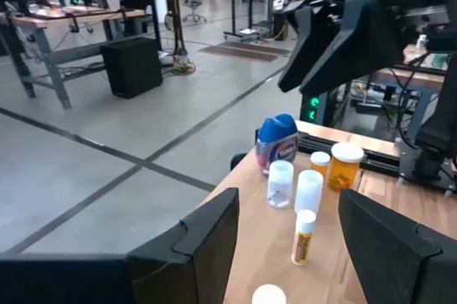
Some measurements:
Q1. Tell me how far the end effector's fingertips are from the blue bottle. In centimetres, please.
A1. 30.4 centimeters

